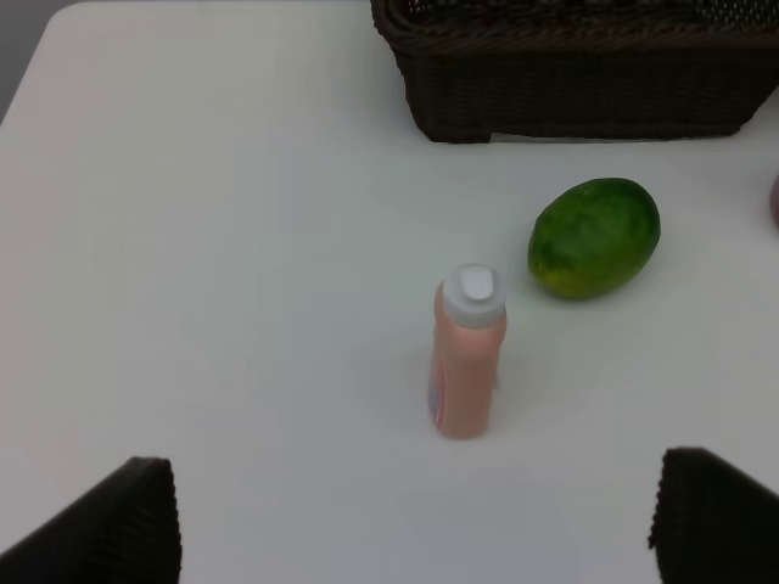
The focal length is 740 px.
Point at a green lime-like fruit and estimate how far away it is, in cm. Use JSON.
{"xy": [594, 237], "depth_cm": 40.8}
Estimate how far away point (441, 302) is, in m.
0.33
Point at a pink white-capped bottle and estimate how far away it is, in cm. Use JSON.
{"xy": [469, 353], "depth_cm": 32.9}
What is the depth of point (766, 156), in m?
0.54
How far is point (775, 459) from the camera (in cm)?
38.9
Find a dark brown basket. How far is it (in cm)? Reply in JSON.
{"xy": [571, 73], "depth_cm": 47.8}
